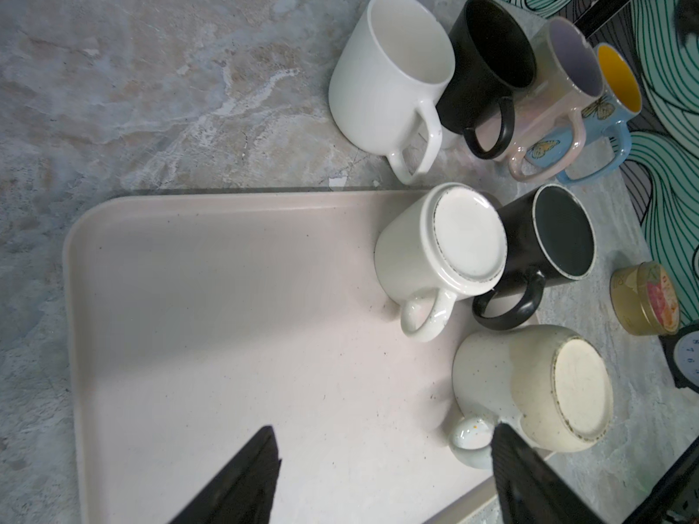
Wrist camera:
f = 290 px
How should I move — left/right, up/down — so the gripper aims at the black mug at (551,243)?

13.5 centimeters to the right and 0.2 centimeters up

How much do I need to move up or down, in my own frame, to center the gripper on the white mug at (394,70)?

11.4 centimeters up

The white mug at (394,70) is on the left or the right of the end effector?

right

What's the left-right separation from the fingertips to the tray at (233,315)?

10.3 centimeters to the left

From the tips of the fingers, how far forward along the approach axis is the white mug at (394,70)?

19.2 centimeters

Where along the depth axis is the tray, counting from the camera?

20.8 centimeters

